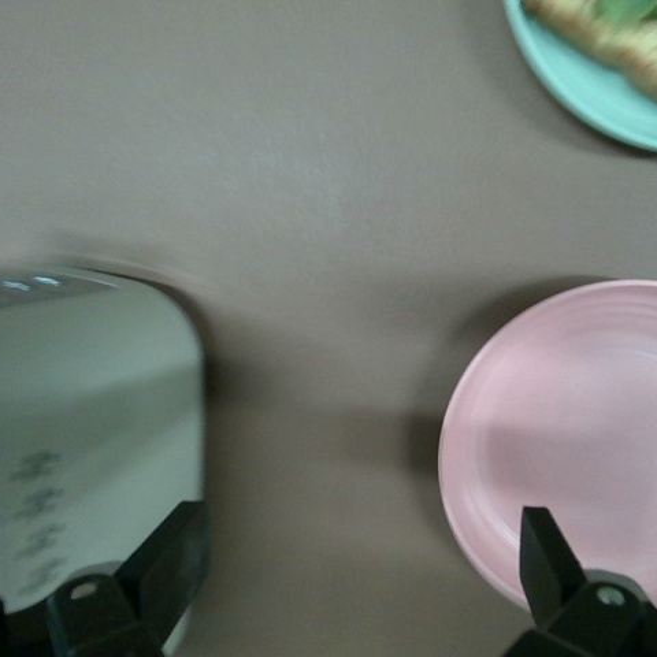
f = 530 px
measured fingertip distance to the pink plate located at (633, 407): 19.4 centimetres
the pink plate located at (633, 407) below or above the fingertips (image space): above
